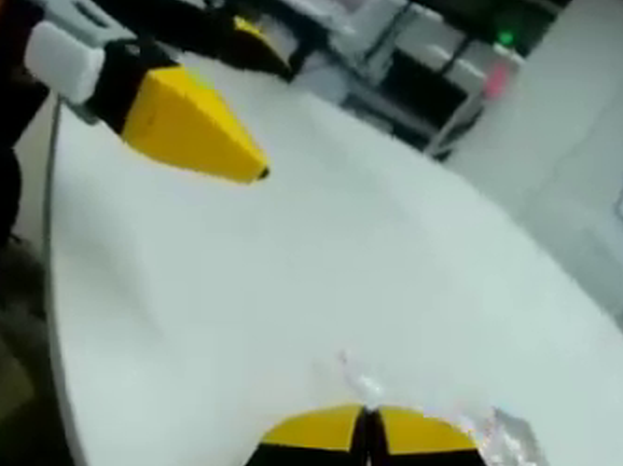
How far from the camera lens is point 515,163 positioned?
259.6 centimetres

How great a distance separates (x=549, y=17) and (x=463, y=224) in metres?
3.553

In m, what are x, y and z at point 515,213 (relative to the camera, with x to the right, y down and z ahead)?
(1.493, -0.141, 2.634)

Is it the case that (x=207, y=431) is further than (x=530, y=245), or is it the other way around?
(x=530, y=245)

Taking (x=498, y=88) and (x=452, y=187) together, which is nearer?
(x=452, y=187)

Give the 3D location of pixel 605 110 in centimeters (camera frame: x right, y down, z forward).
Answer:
(208.2, -88.6, 216.8)

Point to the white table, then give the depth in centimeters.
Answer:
[297,265], 21.8 centimeters

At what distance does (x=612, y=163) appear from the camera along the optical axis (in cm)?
217.0

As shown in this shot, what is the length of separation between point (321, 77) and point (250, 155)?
7.972ft

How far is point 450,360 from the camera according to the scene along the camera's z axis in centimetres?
22.4

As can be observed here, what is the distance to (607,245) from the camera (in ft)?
7.162

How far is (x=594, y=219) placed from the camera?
7.410 ft

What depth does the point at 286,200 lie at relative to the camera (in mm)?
276

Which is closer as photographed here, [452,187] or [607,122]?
[452,187]

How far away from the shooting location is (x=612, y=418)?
29.5cm

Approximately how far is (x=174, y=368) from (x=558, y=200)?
2947 millimetres

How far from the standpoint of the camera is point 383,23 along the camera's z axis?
13.327 ft

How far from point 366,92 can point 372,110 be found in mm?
195
